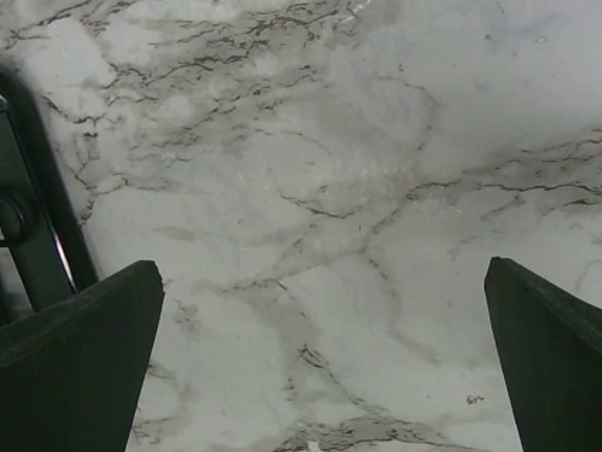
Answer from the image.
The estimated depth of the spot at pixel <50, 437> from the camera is 3.8 inches.
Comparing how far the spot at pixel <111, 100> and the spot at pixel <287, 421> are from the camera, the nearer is the spot at pixel <111, 100>.
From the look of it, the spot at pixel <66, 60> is 9.0 inches from the camera.
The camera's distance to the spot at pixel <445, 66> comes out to 6.9 inches.
